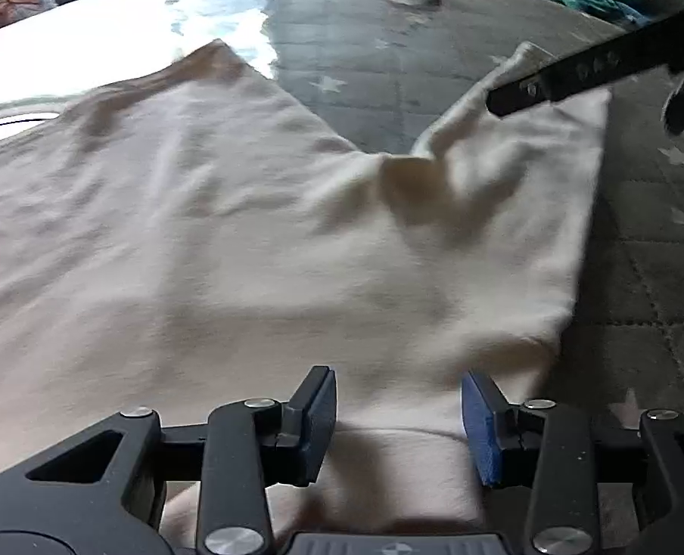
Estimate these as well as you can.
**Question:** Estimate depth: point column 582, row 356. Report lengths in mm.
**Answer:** Somewhere near 196 millimeters.

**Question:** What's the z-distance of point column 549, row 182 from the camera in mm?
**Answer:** Somewhere near 263 millimeters.

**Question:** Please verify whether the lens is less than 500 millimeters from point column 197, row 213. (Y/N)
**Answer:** Y

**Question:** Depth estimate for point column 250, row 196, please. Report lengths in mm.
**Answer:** That's 253 millimeters.

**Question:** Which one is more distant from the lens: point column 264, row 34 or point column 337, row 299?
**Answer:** I think point column 264, row 34.

